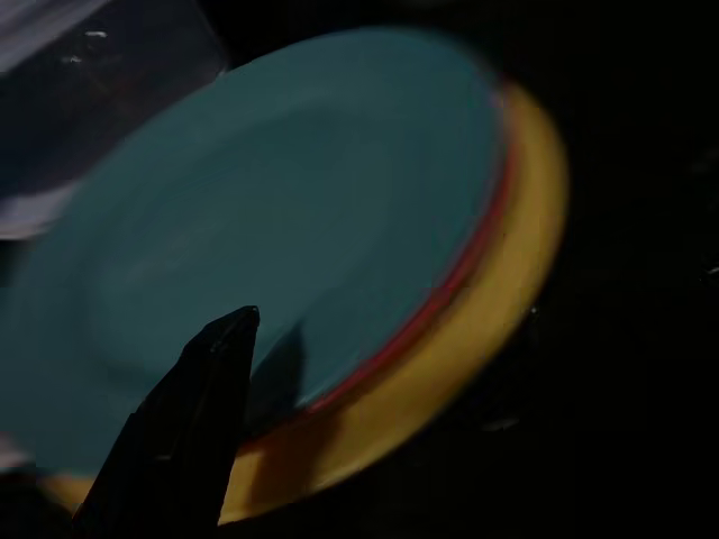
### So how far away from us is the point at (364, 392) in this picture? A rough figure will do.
approximately 0.11 m

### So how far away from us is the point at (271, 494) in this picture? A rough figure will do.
approximately 0.10 m

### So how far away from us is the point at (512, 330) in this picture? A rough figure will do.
approximately 0.11 m

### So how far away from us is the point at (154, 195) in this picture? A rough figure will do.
approximately 0.22 m

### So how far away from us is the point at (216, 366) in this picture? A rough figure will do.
approximately 0.08 m

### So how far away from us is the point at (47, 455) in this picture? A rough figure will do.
approximately 0.13 m

